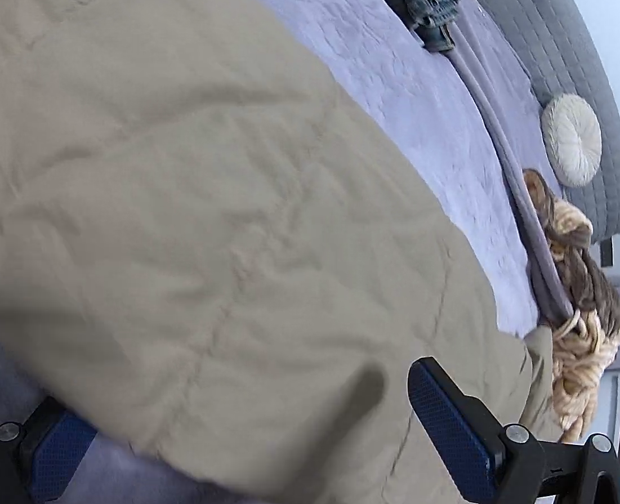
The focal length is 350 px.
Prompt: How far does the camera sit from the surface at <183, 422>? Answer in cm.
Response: 8.0 cm

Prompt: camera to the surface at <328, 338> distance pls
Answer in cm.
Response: 11.3 cm

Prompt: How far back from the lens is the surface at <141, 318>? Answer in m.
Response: 0.078 m

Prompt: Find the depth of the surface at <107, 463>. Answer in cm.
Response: 7.3 cm

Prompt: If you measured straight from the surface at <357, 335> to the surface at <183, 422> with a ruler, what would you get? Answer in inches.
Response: 2.6 in

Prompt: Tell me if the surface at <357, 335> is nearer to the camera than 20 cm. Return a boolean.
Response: true

